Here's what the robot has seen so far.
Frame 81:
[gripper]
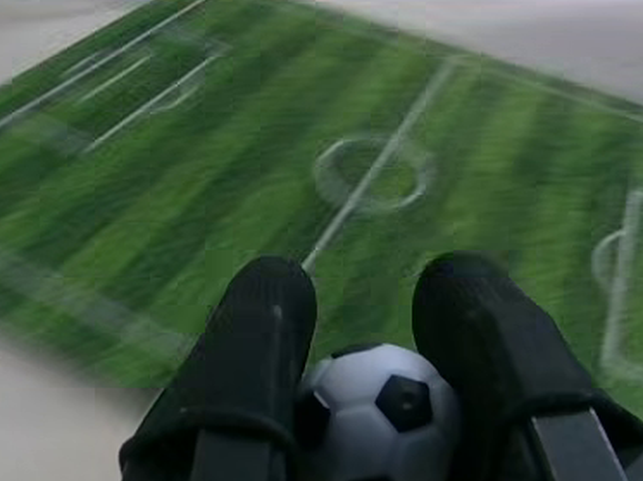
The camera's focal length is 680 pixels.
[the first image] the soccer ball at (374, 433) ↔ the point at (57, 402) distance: 3 inches
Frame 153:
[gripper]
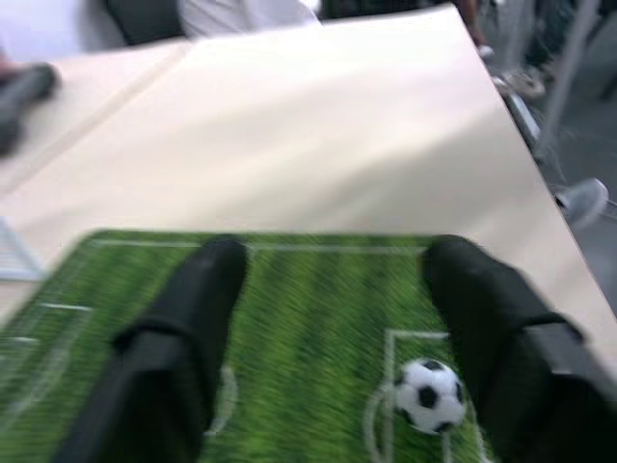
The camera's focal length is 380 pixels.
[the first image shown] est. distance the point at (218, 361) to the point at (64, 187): 5 inches
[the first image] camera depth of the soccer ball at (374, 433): 3 inches
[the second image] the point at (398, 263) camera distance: 8 inches
